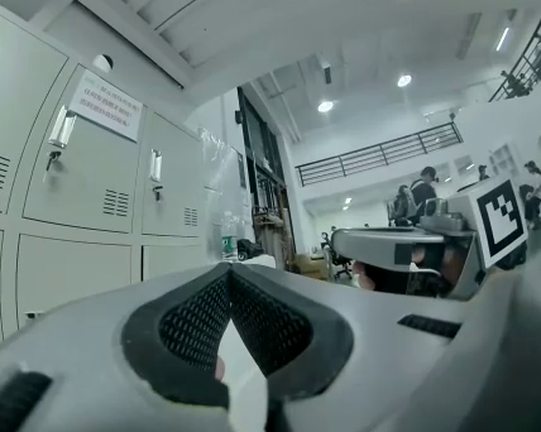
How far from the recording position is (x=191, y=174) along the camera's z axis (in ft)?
2.236

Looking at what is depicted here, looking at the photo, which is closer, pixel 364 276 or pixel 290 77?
pixel 364 276

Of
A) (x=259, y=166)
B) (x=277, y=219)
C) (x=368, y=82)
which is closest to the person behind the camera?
(x=277, y=219)

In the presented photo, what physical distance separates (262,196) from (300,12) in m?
2.915

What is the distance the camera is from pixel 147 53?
85.9cm

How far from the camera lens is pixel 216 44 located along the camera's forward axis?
1.107 metres

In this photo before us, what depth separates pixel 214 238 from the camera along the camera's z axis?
2.718 feet

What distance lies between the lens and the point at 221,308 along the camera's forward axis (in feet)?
0.330

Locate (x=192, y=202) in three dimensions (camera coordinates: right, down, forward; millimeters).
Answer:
(-286, -42, 671)

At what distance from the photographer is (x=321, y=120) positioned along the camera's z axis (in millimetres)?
5618

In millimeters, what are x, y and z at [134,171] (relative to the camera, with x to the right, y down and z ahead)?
(-375, -112, 435)

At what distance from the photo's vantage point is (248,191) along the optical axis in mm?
2333

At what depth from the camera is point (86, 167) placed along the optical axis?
0.985 feet

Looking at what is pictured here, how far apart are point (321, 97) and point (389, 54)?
81.89 inches

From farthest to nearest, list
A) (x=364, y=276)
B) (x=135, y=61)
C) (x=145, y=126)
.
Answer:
(x=135, y=61), (x=145, y=126), (x=364, y=276)

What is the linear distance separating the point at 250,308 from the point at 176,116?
157.0cm

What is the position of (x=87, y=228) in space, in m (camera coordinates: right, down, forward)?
(-0.388, 0.049, 0.306)

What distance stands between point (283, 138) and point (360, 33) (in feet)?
16.057

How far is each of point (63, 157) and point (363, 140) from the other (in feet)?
22.387

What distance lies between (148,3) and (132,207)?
1478mm

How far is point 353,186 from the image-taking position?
5.955m

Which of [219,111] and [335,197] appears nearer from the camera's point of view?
[219,111]

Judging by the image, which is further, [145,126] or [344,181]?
[344,181]
